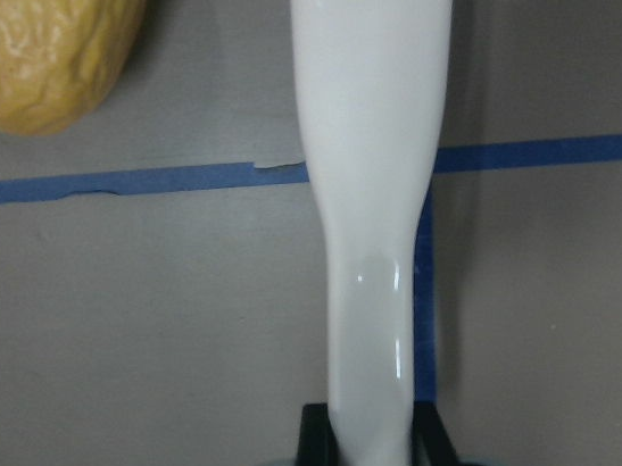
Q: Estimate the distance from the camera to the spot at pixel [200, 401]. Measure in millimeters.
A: Close to 247 mm.
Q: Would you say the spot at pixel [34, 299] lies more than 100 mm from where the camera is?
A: yes
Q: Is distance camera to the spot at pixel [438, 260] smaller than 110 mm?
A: no
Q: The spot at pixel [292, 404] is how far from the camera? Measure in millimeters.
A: Estimated at 242 mm.
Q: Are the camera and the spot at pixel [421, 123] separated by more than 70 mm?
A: yes
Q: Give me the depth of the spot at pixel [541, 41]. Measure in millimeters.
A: It's about 178 mm away.
